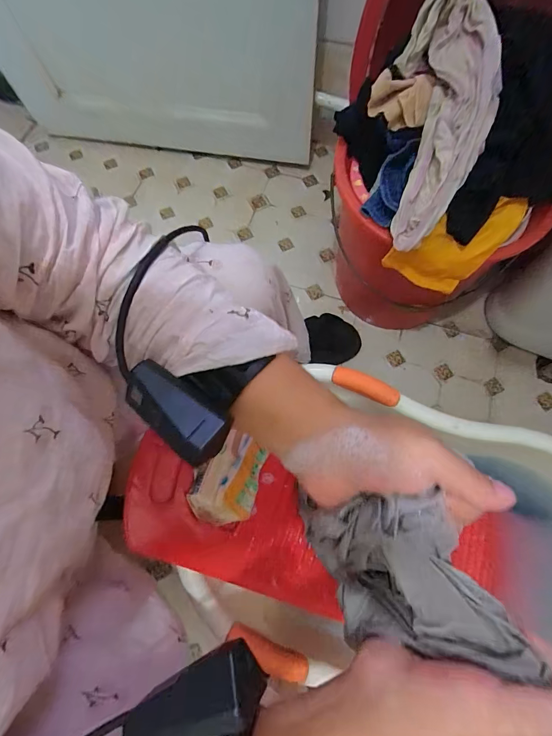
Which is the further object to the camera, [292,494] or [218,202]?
[218,202]

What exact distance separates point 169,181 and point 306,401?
33.65 inches

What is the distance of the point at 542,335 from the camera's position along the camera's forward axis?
2.331ft

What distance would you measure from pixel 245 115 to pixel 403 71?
0.456 m

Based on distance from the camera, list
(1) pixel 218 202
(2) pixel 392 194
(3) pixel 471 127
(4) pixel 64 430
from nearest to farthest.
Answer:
(4) pixel 64 430 < (3) pixel 471 127 < (2) pixel 392 194 < (1) pixel 218 202

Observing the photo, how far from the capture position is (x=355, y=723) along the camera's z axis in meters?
0.177

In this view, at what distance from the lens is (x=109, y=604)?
34.5 cm

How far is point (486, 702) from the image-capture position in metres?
0.165

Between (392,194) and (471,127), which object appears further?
(392,194)

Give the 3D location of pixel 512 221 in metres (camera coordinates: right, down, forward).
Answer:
(0.294, -0.182, 0.438)

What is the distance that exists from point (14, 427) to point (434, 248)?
46.6cm

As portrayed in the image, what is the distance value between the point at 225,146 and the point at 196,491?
0.864 m

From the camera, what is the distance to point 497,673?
0.176m

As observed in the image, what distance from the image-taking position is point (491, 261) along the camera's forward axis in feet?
1.567

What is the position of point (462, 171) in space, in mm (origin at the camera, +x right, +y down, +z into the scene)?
(204, -214, 385)

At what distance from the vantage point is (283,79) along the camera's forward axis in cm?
62.1

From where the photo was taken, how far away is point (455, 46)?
393 millimetres

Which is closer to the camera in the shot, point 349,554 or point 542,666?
point 542,666

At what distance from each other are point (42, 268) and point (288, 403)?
0.162 meters

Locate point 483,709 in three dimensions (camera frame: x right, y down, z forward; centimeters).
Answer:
(9.7, 15.8, 16.3)

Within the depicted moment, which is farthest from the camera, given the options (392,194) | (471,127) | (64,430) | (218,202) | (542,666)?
(218,202)

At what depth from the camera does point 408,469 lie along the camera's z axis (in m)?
0.195

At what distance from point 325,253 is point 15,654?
79.8 cm
